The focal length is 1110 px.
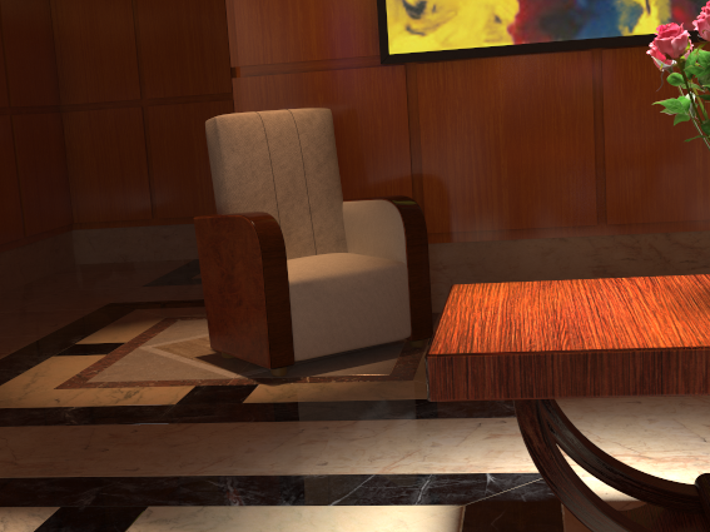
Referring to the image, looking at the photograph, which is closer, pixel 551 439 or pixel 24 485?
pixel 551 439

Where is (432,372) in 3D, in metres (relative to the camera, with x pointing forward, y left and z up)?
(1.93, -0.13, -0.19)

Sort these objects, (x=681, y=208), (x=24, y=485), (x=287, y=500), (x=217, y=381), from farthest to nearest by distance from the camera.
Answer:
1. (x=681, y=208)
2. (x=217, y=381)
3. (x=24, y=485)
4. (x=287, y=500)

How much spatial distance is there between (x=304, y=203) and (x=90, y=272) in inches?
123

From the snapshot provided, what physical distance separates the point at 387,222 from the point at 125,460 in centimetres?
157

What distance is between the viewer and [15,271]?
6757 millimetres

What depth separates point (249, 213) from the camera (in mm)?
4055

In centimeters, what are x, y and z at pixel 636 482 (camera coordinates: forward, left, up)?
(242, -61, -47)

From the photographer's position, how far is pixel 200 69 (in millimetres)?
7263

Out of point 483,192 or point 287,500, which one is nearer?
point 287,500

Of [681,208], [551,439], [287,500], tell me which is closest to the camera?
[551,439]

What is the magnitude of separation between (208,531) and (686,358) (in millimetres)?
1261

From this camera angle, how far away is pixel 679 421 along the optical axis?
323cm

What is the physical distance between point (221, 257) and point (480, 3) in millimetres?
1596

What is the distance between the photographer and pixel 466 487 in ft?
9.17

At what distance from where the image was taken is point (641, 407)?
3.39m

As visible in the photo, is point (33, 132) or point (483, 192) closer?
point (483, 192)

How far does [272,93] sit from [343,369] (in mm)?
1507

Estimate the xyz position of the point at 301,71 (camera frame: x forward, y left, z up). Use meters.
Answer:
(4.99, 0.24, 0.87)

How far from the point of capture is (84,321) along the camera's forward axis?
5464 mm

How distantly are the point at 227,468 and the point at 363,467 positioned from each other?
0.38 m

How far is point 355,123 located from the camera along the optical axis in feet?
16.3

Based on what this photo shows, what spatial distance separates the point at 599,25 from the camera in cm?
469
